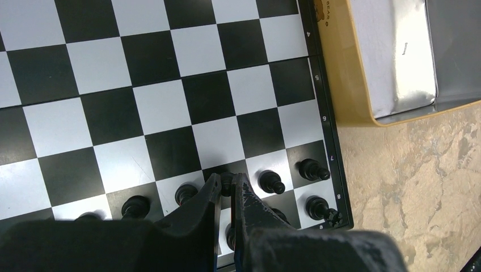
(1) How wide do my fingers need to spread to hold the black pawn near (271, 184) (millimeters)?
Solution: 15 millimeters
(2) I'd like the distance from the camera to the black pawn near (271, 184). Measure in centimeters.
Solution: 17.3 centimeters
